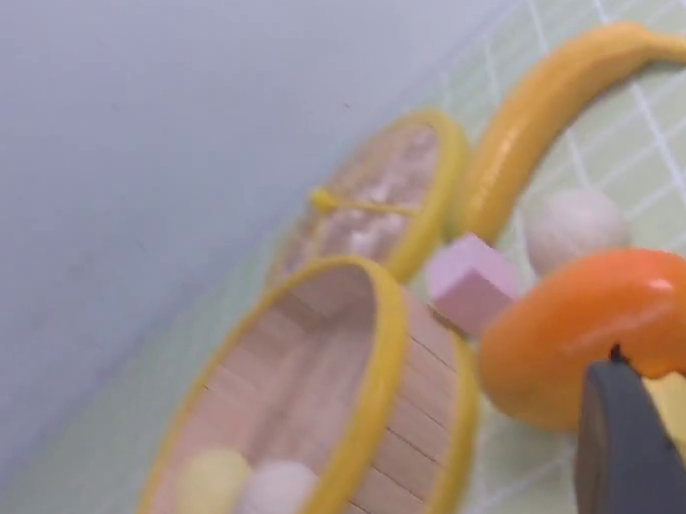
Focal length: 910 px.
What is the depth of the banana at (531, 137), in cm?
52.2
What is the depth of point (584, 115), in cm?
55.6
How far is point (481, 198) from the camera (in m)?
0.545
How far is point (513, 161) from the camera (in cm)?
55.1
